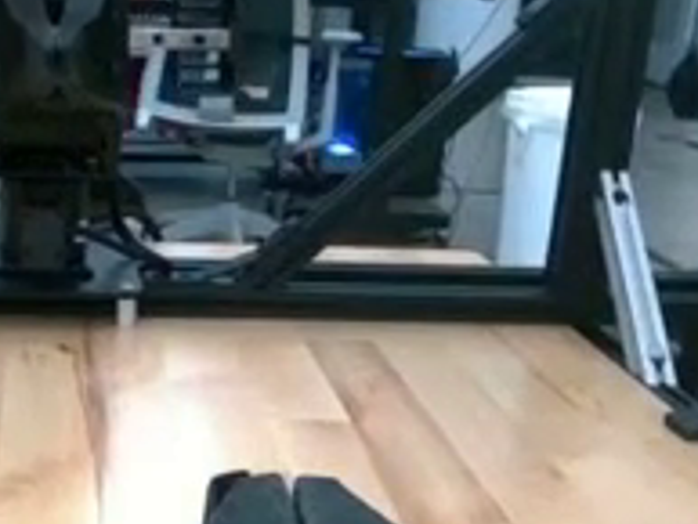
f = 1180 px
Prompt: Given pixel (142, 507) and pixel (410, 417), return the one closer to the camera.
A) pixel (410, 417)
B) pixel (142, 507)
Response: B

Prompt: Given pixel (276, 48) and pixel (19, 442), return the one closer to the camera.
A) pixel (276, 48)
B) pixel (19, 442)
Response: B

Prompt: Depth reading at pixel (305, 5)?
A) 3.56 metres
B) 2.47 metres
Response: A

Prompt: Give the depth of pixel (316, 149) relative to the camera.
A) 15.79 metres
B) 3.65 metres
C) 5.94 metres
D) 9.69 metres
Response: B

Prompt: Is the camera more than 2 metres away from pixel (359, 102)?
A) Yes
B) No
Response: A

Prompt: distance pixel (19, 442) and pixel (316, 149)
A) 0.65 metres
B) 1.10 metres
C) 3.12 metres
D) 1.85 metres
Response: C

